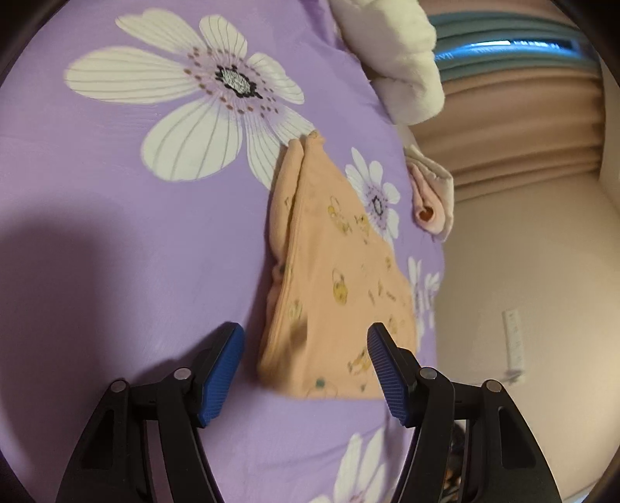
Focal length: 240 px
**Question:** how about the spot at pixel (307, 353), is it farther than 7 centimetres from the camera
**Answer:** Yes.

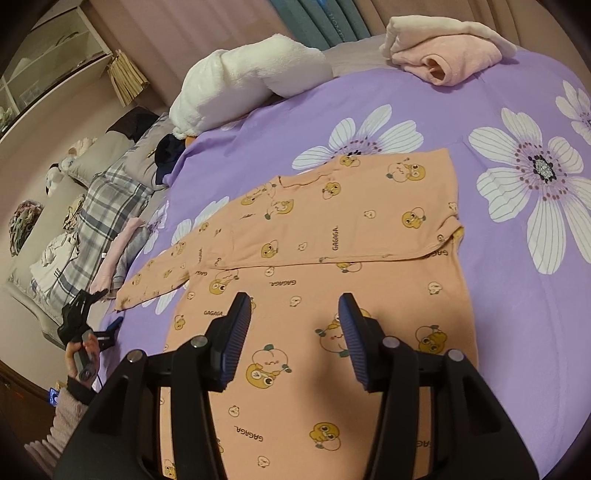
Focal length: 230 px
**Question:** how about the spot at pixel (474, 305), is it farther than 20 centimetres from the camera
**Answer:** No.

